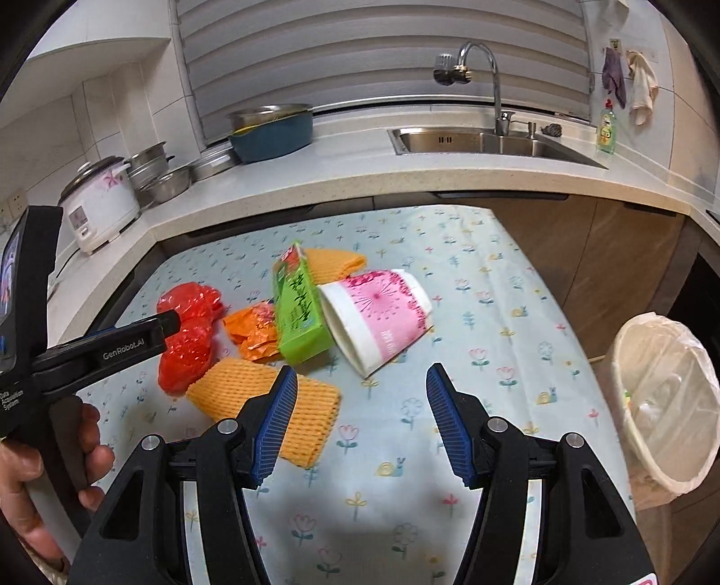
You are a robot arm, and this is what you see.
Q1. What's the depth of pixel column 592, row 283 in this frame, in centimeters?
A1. 57.6

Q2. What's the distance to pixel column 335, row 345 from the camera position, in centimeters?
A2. 25.8

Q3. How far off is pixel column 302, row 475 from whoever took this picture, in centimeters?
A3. 17.2

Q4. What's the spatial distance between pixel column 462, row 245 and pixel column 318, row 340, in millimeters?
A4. 243

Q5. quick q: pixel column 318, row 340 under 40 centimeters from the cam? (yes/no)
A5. Yes.

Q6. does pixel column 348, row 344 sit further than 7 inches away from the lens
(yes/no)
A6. Yes.

